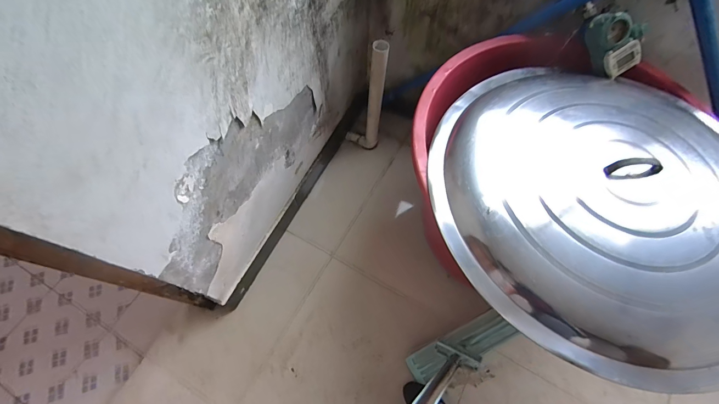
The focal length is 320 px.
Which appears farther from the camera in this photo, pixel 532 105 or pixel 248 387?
pixel 248 387

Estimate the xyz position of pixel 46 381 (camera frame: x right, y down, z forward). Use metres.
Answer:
(-1.041, 0.599, 1.081)

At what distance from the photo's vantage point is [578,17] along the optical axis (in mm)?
829

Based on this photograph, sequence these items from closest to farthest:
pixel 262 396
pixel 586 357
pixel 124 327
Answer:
pixel 586 357 → pixel 262 396 → pixel 124 327

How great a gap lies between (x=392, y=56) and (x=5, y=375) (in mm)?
1715

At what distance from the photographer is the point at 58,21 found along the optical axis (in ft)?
1.161

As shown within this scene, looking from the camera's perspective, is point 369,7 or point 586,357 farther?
point 369,7

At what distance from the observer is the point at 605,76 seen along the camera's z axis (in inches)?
32.27

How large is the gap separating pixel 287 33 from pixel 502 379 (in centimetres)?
118.0

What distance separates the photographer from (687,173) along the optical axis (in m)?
0.654

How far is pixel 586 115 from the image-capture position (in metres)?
0.712

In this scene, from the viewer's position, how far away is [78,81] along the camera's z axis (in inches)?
15.52

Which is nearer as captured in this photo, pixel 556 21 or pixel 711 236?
pixel 711 236

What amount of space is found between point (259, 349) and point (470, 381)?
0.695m

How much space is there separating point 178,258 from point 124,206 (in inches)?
8.84

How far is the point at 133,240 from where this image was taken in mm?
588

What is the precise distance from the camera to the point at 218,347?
3.517 ft

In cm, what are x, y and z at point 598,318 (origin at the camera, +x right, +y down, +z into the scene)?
(40.7, 19.8, 55.3)

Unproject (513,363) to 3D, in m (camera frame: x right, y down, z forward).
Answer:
(0.501, 0.526, 1.057)

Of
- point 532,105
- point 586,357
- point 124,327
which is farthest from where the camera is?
point 124,327

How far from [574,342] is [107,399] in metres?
1.359

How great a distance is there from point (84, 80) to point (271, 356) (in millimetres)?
949

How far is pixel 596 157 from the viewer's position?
2.421 feet
